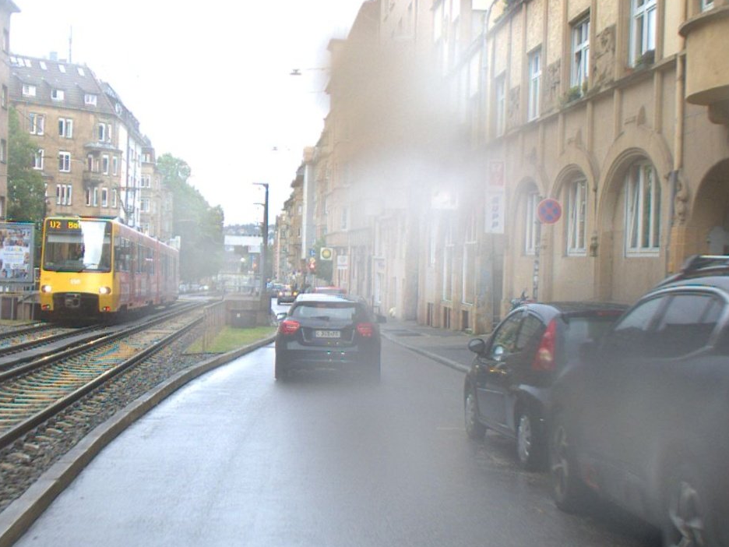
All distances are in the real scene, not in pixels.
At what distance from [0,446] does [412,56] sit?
48322 mm

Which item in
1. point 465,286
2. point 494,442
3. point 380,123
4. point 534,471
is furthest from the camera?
point 380,123

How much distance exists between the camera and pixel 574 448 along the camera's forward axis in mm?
9076

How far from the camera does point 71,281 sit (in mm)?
41832

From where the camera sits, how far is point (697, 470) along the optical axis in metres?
6.57

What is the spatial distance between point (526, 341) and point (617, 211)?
44.4 feet

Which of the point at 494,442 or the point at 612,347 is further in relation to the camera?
the point at 494,442

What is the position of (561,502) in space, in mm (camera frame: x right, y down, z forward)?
(1462, 1631, 9482)

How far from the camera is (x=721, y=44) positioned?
56.4 ft

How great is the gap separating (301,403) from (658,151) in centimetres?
843

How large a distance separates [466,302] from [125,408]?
90.8ft

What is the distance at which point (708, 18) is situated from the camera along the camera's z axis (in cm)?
1729

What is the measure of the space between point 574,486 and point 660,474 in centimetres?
219

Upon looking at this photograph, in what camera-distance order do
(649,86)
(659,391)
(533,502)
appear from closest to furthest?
(659,391) < (533,502) < (649,86)

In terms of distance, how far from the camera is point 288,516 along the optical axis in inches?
339

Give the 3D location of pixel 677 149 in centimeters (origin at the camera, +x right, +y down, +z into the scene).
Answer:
(508, -191, 2086)

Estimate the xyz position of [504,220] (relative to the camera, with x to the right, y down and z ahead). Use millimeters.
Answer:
(3760, -1345, 34194)

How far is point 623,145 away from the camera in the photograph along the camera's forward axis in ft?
78.0

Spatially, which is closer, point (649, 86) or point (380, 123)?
point (649, 86)

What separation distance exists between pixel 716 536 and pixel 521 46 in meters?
28.7

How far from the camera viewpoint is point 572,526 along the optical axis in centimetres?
857

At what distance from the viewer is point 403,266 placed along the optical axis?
59.8m

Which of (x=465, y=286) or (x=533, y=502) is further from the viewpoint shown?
(x=465, y=286)
